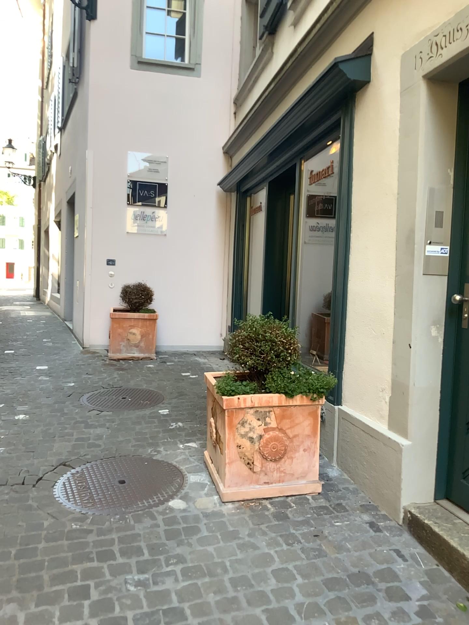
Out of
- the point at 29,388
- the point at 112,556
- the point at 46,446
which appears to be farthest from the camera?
the point at 29,388

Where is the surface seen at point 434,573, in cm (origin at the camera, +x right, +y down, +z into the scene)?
(83, 110, 217)

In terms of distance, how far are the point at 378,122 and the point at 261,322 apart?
4.18 ft

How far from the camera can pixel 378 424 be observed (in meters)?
2.79

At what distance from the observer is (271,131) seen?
14.0 ft

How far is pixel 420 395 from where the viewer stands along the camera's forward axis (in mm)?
2525

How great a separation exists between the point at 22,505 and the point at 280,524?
51.4 inches

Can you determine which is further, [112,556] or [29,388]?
[29,388]

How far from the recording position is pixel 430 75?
2.41 meters

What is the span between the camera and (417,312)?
2.49 meters

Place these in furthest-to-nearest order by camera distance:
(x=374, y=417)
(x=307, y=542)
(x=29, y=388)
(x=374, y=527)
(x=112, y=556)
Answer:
(x=29, y=388)
(x=374, y=417)
(x=374, y=527)
(x=307, y=542)
(x=112, y=556)

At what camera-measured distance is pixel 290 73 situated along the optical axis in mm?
4113

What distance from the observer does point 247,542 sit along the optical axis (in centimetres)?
235

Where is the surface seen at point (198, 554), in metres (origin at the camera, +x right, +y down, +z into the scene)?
(-0.16, 1.05, 2.25)

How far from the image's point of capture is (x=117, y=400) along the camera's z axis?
4426 millimetres

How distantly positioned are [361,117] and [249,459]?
2.04 m

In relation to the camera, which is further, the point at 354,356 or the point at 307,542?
the point at 354,356

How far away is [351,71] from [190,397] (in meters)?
2.87

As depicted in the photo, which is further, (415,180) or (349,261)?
(349,261)

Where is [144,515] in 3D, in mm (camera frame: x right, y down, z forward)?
(-453, 1013, 2572)

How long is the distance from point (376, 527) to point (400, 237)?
55.9 inches

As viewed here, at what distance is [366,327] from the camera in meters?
2.98

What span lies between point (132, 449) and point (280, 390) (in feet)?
4.00
